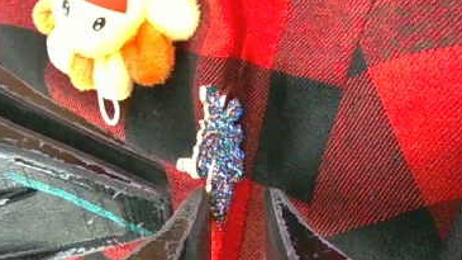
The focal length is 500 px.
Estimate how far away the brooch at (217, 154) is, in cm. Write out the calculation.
True span ≈ 1.6 cm
Edges: (194, 147), (243, 162)
Span in the image = √((243 − 194)² + (162 − 147)²) = 51 px
Depth = focal length × true span / span in the image = 500 × 1.6 / 51 = 15.7 cm
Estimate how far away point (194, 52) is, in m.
0.16
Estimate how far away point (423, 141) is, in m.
0.13
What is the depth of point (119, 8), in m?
0.15
